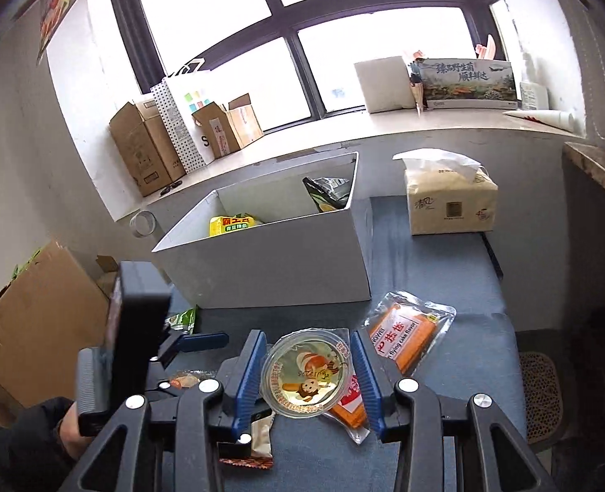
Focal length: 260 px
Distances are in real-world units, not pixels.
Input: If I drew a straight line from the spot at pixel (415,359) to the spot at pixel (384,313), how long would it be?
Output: 2.5 inches
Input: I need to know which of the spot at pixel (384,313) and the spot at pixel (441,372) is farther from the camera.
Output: the spot at pixel (384,313)
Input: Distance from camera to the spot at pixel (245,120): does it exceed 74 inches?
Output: no
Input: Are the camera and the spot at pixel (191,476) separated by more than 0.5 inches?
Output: yes
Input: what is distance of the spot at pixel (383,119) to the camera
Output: 22.6 inches
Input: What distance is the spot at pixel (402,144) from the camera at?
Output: 16.5 inches
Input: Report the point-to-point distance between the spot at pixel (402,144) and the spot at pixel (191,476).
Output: 19.6 inches
